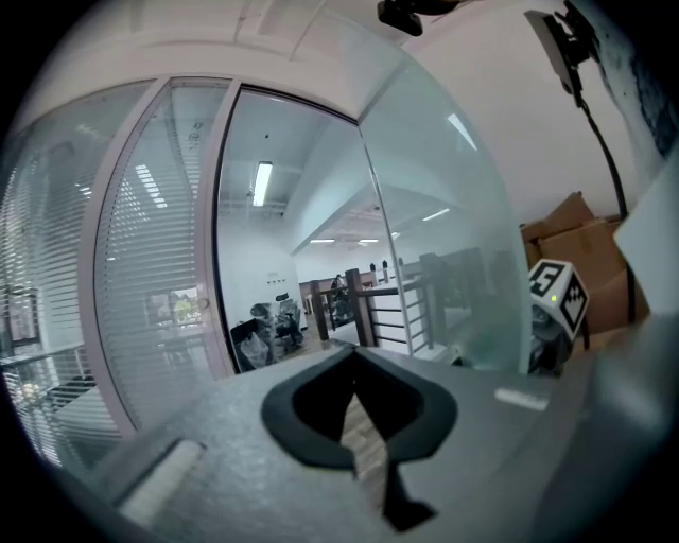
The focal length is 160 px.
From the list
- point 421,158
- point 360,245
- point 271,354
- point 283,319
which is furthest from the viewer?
point 360,245

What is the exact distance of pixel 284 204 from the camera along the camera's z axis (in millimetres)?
3642

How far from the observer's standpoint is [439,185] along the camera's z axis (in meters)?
0.73

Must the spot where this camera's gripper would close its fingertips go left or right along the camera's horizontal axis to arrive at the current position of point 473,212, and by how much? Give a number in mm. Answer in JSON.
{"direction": "right", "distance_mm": 612}

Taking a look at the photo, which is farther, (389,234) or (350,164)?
(350,164)

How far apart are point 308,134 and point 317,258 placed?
2.54 metres

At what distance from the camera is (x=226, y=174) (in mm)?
2344

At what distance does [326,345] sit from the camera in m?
2.55

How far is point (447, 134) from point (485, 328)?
996 millimetres

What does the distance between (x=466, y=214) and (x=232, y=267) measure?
3.77m

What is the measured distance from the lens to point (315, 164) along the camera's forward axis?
7.748ft

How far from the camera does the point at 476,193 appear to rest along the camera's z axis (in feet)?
1.97

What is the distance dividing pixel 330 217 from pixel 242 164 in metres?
1.99

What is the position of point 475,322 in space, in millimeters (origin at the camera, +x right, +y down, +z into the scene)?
(568, 238, 556)

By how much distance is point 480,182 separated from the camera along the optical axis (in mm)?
576

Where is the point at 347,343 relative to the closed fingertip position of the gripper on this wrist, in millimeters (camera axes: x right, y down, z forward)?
(42, 1192, 2386)

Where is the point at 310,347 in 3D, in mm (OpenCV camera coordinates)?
(-587, 1369, 2549)

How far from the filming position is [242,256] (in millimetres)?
3143

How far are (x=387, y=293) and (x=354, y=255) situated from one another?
208.4cm

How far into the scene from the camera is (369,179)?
4.997 ft

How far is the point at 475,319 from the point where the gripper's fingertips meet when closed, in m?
0.74

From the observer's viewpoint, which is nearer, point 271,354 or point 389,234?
point 389,234

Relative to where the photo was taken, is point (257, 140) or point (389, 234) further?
point (257, 140)

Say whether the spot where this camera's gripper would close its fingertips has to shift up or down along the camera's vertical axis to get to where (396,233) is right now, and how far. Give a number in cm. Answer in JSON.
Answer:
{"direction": "up", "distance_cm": 25.9}

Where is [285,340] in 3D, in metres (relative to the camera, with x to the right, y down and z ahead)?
(-1.012, 1.266, 2.530)

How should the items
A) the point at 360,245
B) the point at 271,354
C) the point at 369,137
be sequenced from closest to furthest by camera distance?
the point at 369,137, the point at 271,354, the point at 360,245

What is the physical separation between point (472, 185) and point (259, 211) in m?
4.11
